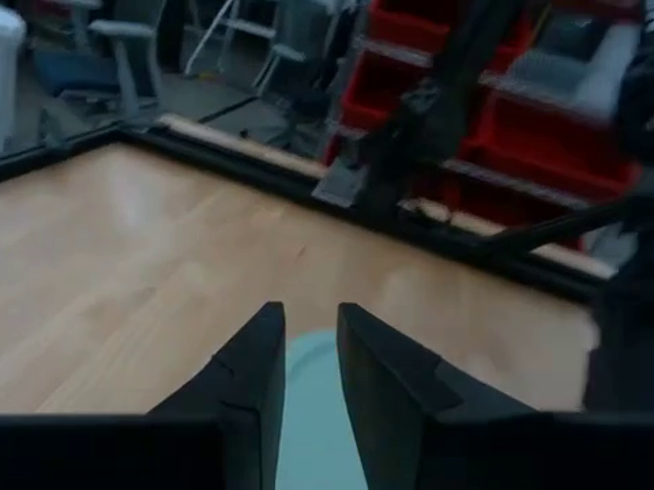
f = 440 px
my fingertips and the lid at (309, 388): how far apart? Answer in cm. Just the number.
20.9
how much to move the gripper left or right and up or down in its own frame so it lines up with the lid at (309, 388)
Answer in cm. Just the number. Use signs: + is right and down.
[1.5, 13.9]
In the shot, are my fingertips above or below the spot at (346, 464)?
above
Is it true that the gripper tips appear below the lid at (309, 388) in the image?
no
